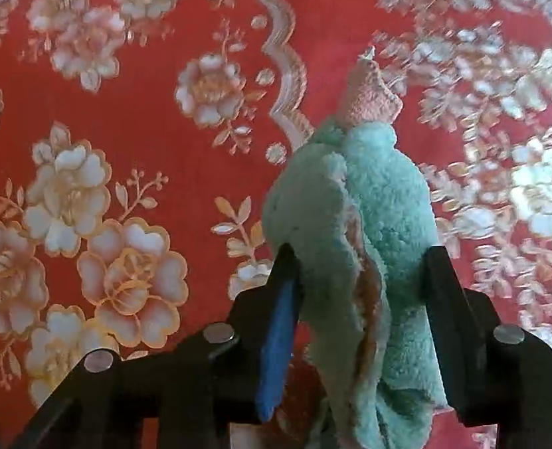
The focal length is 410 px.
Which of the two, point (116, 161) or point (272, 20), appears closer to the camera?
point (116, 161)

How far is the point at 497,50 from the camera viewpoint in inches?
9.71

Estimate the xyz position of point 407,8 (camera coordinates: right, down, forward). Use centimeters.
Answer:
(9.1, -15.6, 25.6)

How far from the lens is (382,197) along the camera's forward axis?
11.1 centimetres

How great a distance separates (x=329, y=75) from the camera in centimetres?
23.0

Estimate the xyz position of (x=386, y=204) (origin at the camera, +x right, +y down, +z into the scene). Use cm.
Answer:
(3.1, -0.5, 11.1)

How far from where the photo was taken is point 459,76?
23.6cm

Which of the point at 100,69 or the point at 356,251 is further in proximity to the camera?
the point at 100,69

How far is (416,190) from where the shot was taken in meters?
0.118

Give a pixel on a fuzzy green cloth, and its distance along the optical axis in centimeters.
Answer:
(362, 232), 10.3 centimeters

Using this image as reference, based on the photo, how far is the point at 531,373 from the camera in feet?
0.200

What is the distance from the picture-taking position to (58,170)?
204 millimetres

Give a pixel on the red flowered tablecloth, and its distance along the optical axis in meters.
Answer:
(156,125), 0.215 meters

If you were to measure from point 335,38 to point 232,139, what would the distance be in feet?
0.324

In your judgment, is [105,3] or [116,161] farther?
[105,3]

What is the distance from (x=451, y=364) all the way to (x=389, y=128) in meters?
0.079

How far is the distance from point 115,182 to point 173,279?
60 mm

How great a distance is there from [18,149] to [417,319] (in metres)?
0.227

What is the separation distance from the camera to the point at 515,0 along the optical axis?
10.69 inches
